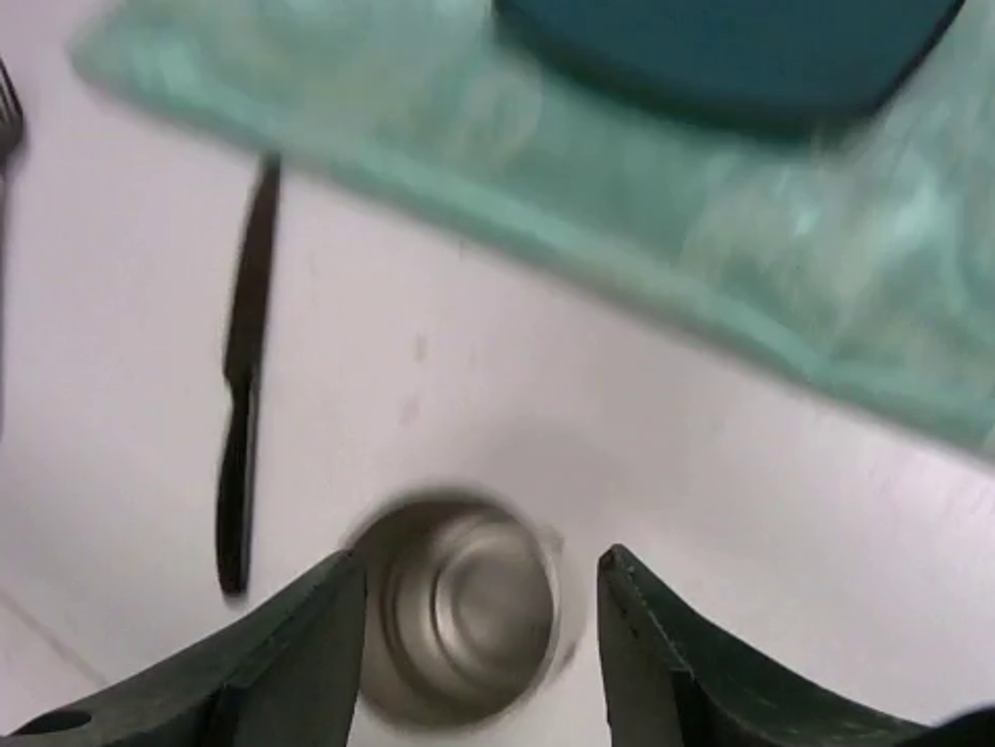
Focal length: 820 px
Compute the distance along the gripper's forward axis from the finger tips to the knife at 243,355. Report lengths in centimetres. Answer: 19.8 centimetres
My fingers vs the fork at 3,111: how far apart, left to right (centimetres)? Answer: Left 26.9 centimetres
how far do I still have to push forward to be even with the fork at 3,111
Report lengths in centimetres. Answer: 34.8 centimetres
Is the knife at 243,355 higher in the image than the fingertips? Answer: Yes
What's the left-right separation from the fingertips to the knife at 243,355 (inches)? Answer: Left 4.6 inches
